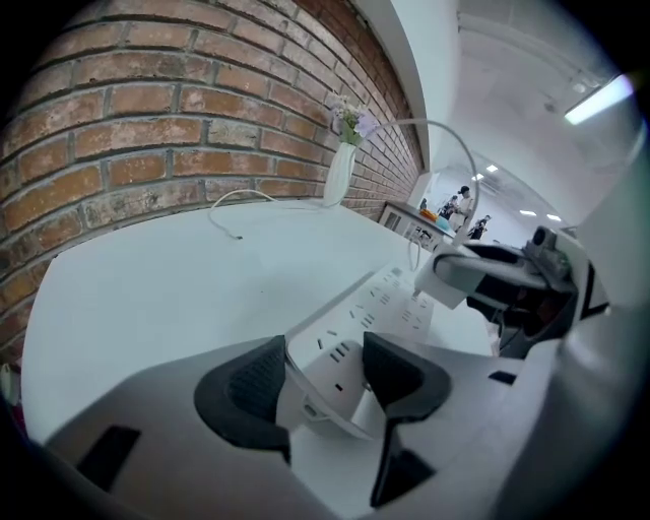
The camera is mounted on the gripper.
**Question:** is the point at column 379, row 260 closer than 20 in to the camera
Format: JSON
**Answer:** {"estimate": true}

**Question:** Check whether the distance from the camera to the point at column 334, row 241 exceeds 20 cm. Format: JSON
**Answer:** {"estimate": true}

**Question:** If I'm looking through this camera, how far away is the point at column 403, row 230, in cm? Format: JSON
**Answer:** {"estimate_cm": 274.9}

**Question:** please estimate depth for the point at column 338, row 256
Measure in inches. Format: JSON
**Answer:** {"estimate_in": 10.4}

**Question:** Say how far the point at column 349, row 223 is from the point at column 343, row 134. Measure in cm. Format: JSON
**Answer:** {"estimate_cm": 27.3}

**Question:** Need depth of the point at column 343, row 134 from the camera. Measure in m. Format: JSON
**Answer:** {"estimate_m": 0.378}

